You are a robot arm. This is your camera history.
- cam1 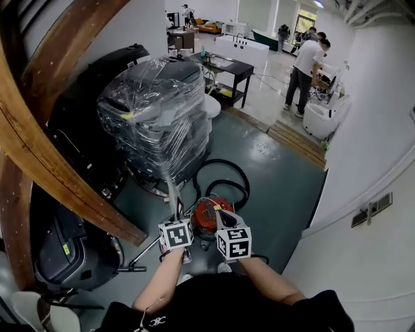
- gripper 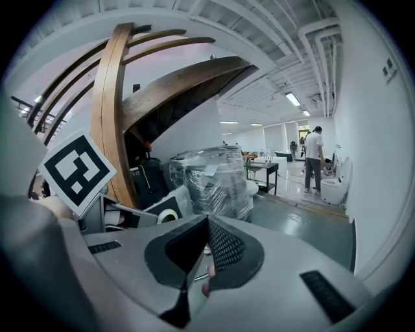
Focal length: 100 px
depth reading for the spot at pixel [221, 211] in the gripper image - 83cm
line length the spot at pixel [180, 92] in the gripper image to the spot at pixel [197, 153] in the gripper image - 51cm
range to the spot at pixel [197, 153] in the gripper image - 77cm
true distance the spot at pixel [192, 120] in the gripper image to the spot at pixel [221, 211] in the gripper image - 183cm
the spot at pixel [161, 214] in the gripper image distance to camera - 18cm
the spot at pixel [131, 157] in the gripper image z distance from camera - 120cm
